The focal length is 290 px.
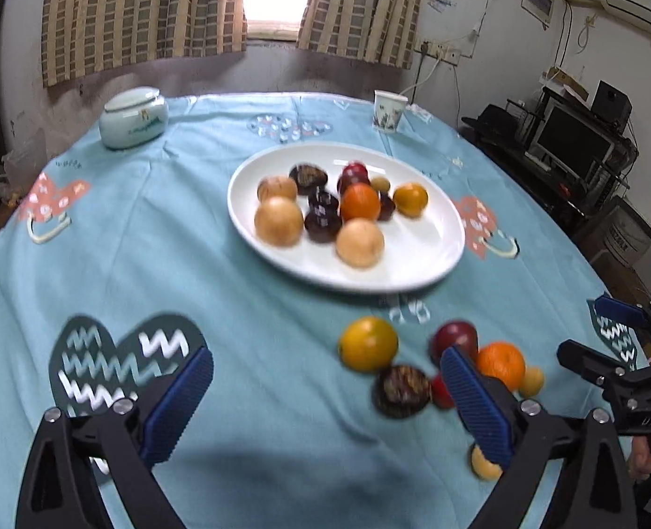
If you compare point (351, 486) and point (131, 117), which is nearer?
point (351, 486)

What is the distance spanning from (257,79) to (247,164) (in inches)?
36.12

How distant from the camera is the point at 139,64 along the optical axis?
2.432 feet

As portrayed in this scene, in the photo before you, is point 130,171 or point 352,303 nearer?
point 352,303

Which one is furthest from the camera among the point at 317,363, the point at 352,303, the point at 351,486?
the point at 352,303

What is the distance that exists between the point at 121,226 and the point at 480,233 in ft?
1.45

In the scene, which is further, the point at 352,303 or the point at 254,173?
the point at 254,173

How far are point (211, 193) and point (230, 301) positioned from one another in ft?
0.52

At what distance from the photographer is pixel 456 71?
3.464ft

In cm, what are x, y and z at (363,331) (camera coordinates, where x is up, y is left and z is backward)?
(-4.4, -2.5, -18.7)

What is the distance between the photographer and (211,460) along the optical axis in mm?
135

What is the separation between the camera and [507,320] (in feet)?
0.82

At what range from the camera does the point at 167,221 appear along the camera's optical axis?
26.9 centimetres

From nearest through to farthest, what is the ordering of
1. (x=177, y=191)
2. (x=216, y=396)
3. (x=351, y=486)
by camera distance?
(x=351, y=486)
(x=216, y=396)
(x=177, y=191)

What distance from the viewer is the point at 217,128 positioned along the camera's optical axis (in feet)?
1.50

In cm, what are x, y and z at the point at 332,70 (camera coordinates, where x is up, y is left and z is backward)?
(79.9, -2.8, -99.1)

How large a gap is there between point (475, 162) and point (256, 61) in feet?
2.98

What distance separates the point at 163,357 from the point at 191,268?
86 mm

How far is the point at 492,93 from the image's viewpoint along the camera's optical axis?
112.9 centimetres

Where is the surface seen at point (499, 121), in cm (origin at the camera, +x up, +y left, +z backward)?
(65.8, -79.9, -102.6)

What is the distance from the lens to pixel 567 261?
13.26 inches

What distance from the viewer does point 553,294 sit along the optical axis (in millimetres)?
286

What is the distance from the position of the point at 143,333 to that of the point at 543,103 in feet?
6.00
